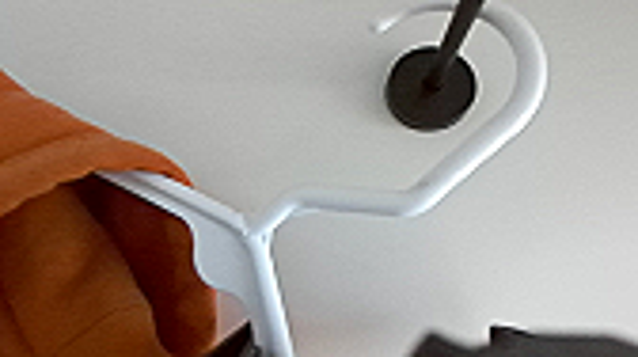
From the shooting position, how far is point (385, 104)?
0.18 meters

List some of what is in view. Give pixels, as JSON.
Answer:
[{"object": "hanger", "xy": [275, 214]}, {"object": "rail", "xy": [461, 32]}]

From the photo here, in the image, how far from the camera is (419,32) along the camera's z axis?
182 millimetres
